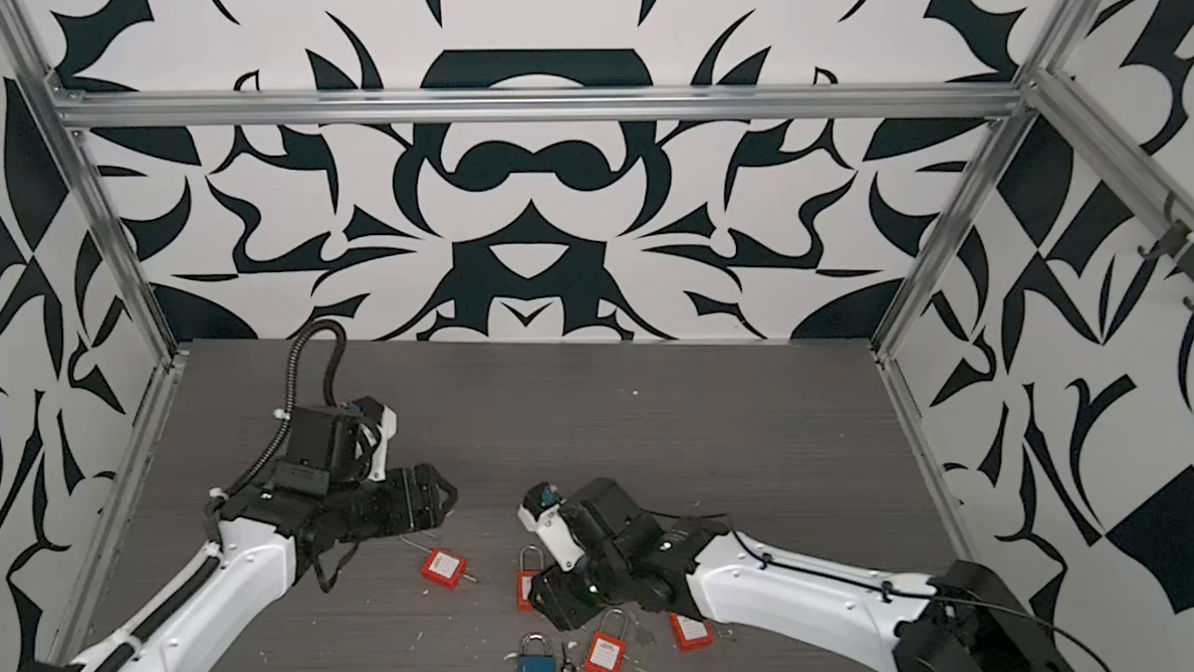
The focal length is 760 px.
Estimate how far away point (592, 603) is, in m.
0.785
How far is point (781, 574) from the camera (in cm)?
57.4
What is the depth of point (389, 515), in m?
0.775
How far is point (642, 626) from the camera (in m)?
0.936
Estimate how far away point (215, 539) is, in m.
0.568
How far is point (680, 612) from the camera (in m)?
0.656
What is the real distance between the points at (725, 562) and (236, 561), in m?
0.378
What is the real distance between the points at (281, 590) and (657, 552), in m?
0.315
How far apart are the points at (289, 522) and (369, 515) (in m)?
0.150
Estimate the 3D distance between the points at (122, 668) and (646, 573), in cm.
41.4
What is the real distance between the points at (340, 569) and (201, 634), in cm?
26.1
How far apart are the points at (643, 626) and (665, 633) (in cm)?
2.8
